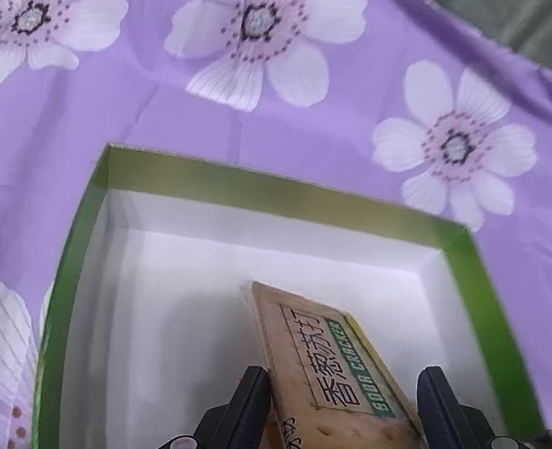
- estimated depth of the spot at pixel <293, 243>: 267 mm
- estimated 3D distance, the spot at pixel <528, 161> to the spot at pixel <525, 206>: 67 mm
- the spot at pixel <96, 318>/the spot at pixel <525, 206> closer to camera: the spot at pixel <96, 318>
- the spot at pixel <528, 161> depth value: 429 mm
